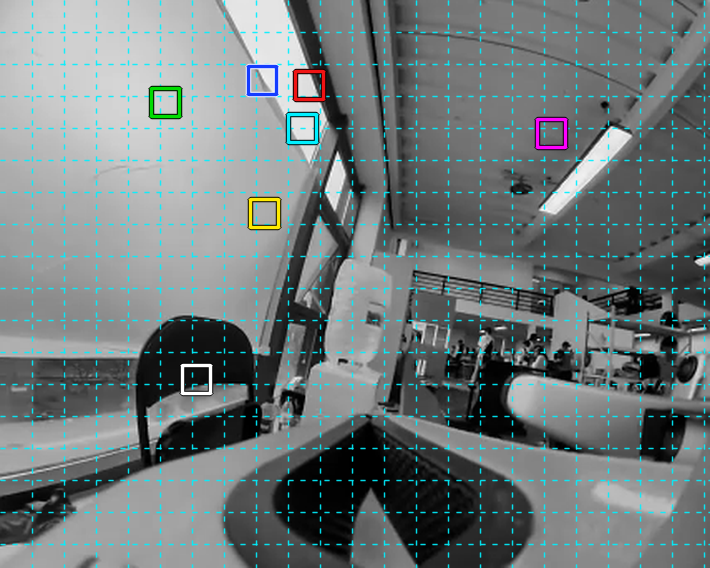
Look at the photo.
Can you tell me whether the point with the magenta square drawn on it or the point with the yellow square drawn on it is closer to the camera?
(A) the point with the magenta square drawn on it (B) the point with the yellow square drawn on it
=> (B)
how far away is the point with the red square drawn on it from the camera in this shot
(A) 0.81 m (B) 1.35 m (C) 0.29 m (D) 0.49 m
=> (B)
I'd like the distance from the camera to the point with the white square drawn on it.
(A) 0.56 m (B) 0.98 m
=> (A)
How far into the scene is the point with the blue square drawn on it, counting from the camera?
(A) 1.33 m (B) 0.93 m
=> (B)
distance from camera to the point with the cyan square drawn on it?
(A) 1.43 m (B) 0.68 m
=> (A)
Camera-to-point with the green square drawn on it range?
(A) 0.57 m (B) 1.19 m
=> (A)
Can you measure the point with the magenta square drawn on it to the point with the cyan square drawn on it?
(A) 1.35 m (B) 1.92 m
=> (B)
